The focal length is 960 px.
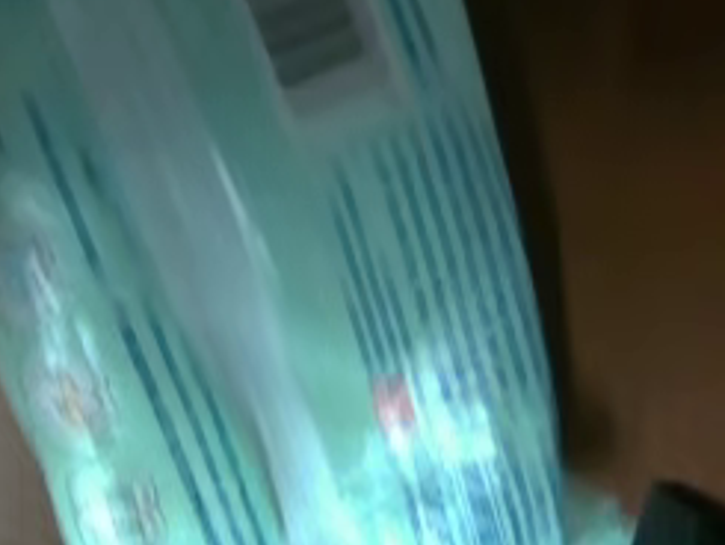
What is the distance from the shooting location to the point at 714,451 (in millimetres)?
185

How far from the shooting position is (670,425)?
0.591 ft

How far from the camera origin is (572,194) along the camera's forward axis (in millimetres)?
159

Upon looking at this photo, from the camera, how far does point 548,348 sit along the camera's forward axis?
0.548 feet

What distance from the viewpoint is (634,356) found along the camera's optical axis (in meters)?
0.173

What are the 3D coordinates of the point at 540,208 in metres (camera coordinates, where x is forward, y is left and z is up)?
(0.158, -0.026, 0.010)

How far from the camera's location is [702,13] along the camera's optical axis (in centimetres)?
15.6

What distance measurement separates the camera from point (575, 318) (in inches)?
6.58

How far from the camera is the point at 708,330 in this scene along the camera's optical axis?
17.6 centimetres

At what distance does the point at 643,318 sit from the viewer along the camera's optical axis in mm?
171

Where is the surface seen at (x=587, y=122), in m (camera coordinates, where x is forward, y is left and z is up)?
(0.156, -0.032, 0.023)
